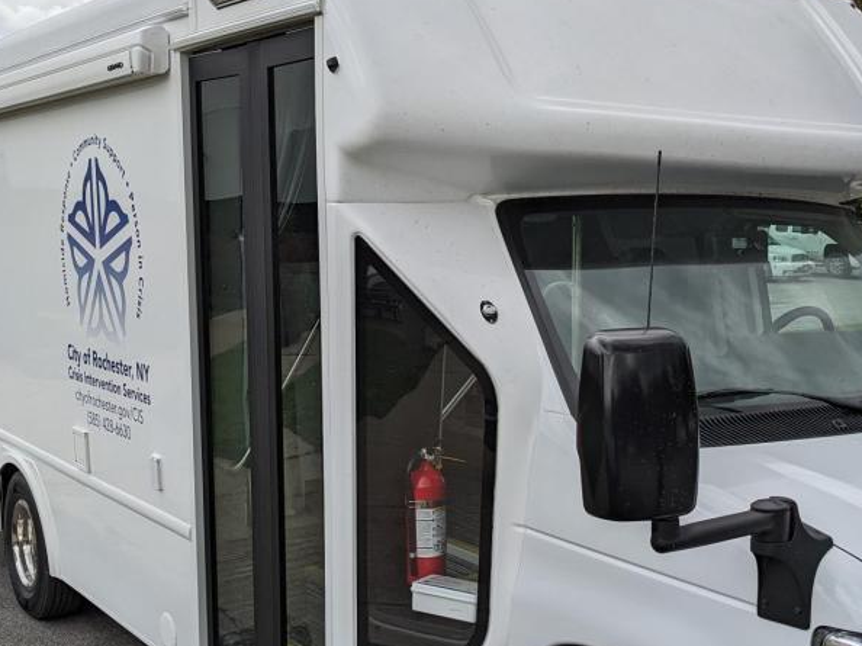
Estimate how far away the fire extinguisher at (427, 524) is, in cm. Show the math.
Endpoints: (426, 449), (425, 580)
Actual size: about 36.7 cm
Apparent size = sqrt((426 - 425)^2 + (580 - 449)^2) = 131 px
Focal length: about 1280 px
Distance from the camera = focal length * actual size / apparent size = 1280 * 36.7 / 131 = 358.6 cm
